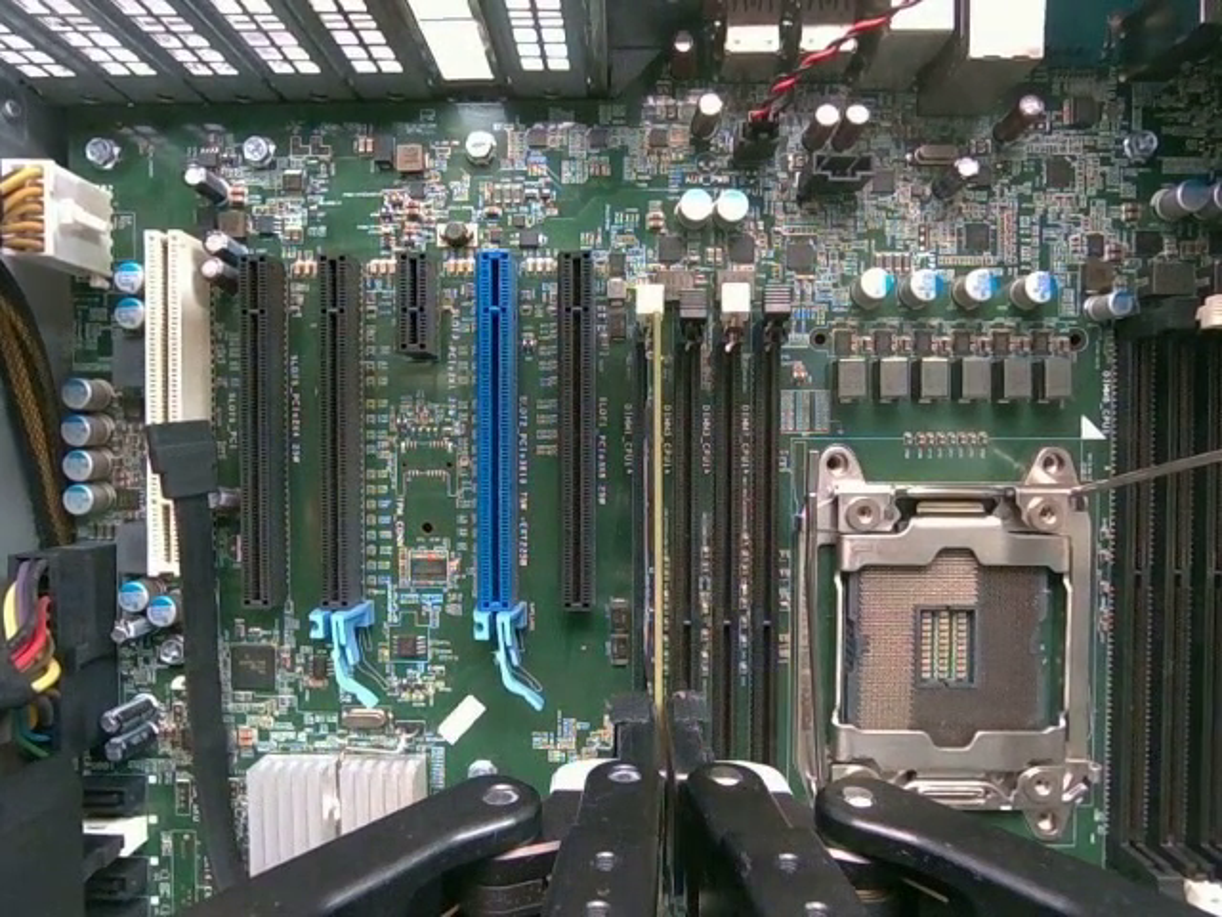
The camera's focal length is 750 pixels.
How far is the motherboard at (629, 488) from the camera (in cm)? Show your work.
True span: about 26.9 cm
Endpoints: (79, 514), (1111, 466)
Span in the image = sqrt((1111 - 79)^2 + (514 - 466)^2) = 1033 px
Depth = focal length * true span / span in the image = 750 * 26.9 / 1033 = 19.5 cm
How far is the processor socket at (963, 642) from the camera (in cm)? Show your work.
True span: about 7.6 cm
Endpoints: (798, 640), (1088, 645)
Span in the image = sqrt((1088 - 798)^2 + (645 - 640)^2) = 290 px
Depth = focal length * true span / span in the image = 750 * 7.6 / 290 = 19.7 cm
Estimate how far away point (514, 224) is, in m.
0.20
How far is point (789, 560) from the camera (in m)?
0.20
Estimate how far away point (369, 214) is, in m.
0.20
